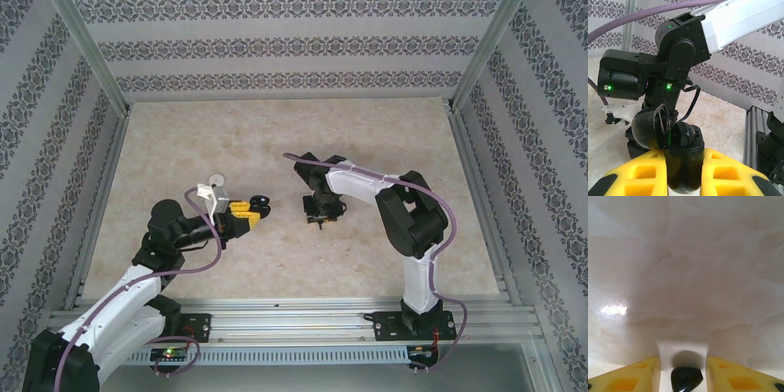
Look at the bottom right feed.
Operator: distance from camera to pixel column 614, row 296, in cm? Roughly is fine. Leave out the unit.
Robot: 8
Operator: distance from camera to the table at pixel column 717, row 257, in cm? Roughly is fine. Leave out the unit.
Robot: 7
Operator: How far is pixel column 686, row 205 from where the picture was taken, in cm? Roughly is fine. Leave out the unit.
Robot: 6
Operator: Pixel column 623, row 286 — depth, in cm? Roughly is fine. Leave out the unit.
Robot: 7
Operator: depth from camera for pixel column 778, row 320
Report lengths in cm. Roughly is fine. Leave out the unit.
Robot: 8
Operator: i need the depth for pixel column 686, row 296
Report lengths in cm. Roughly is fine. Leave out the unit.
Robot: 8
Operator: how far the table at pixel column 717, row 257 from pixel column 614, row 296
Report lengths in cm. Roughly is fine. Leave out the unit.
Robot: 5
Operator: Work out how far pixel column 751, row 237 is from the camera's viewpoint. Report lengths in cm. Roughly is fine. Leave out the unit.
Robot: 7
